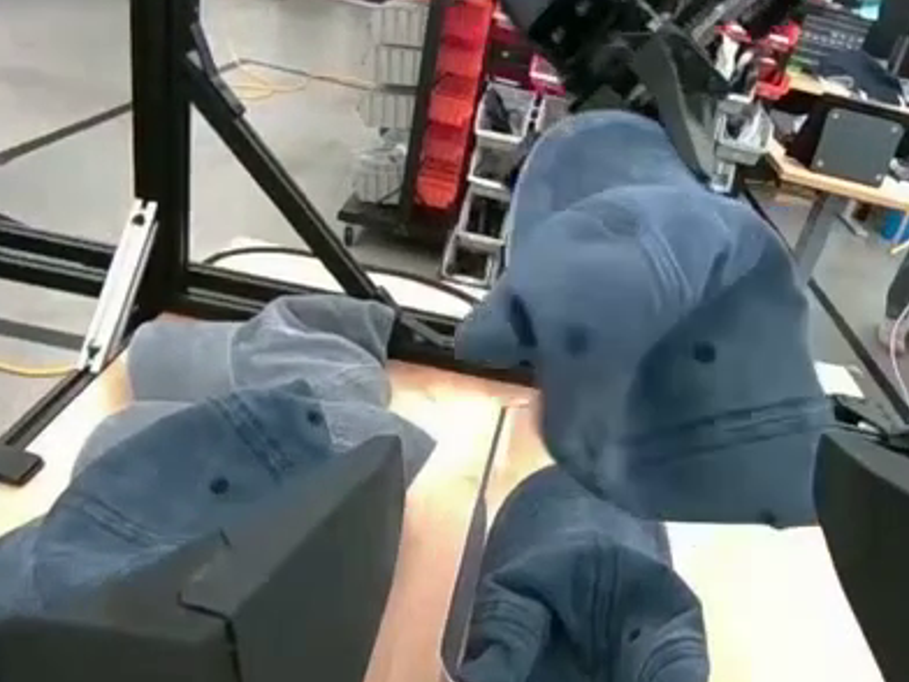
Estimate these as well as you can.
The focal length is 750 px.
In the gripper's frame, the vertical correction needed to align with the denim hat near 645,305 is 21 mm down.
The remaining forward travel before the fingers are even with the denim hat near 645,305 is 135 mm.
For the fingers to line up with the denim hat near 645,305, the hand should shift 26 mm to the right.
